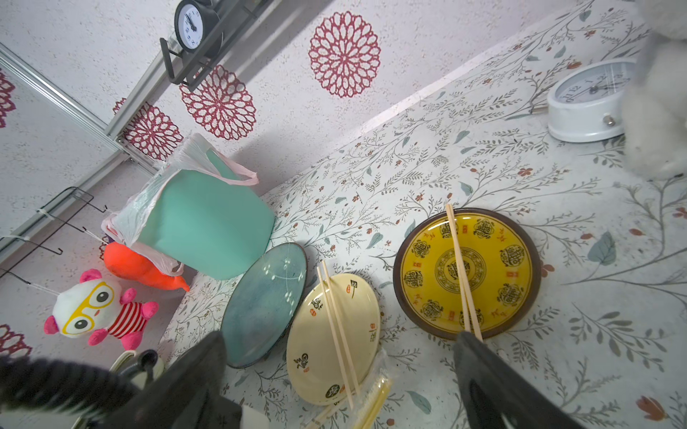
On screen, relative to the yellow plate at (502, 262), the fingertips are lower.
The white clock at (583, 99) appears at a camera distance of 28.4 centimetres.
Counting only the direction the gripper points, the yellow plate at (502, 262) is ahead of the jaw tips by 14.5 centimetres.
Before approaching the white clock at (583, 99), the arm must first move 28.6 centimetres right and 7.1 centimetres up.
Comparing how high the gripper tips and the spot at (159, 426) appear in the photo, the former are higher.
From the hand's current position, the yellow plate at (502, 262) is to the right.
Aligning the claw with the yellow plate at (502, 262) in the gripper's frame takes 17.1 centimetres right and 7.4 centimetres down.
